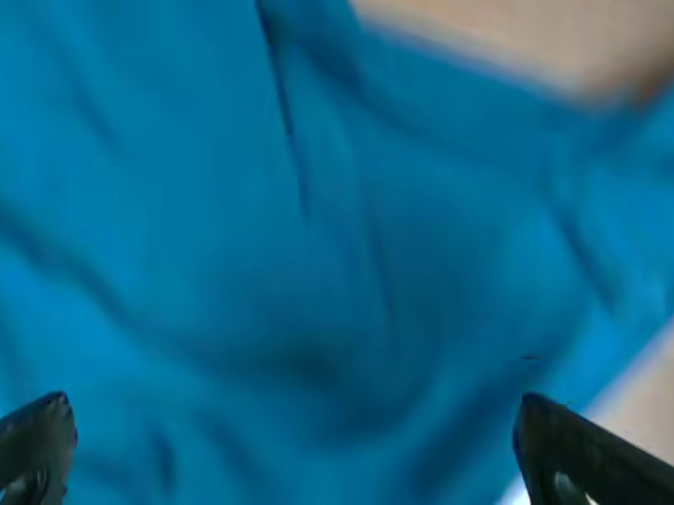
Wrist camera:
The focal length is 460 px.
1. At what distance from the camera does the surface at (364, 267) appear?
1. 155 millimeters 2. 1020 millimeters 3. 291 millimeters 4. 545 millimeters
3.
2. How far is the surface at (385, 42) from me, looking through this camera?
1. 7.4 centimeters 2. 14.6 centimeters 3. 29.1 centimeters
3.
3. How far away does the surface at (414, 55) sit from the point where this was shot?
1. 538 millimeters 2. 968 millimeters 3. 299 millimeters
3.
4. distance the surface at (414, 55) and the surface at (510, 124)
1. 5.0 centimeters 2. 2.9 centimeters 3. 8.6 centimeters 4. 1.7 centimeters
3.
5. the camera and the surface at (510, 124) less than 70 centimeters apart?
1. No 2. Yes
2.
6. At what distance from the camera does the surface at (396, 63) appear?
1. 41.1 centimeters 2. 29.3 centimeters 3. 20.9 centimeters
2.
